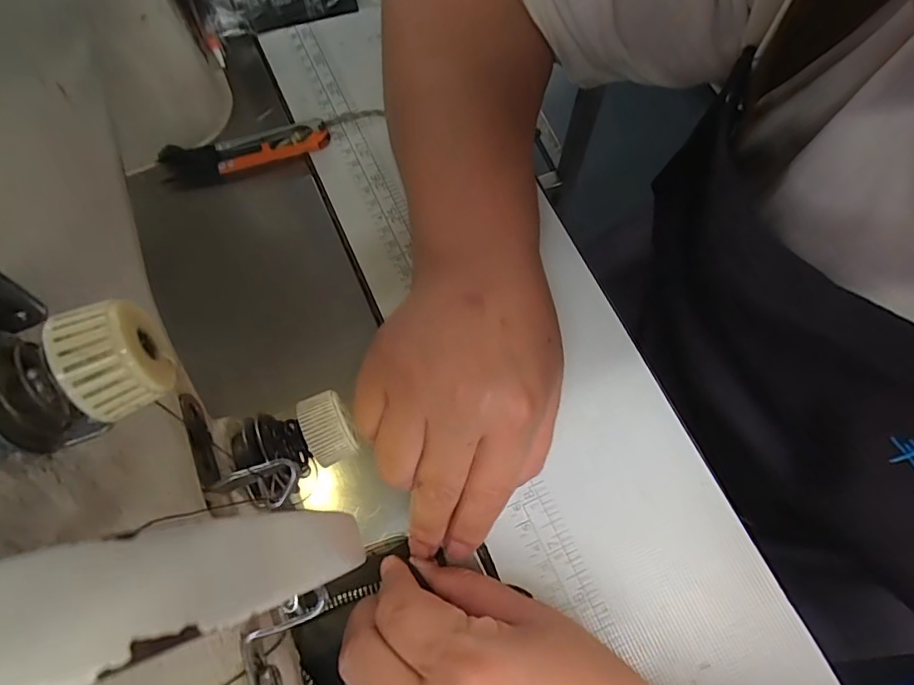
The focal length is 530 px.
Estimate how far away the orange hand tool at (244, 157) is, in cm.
32.1
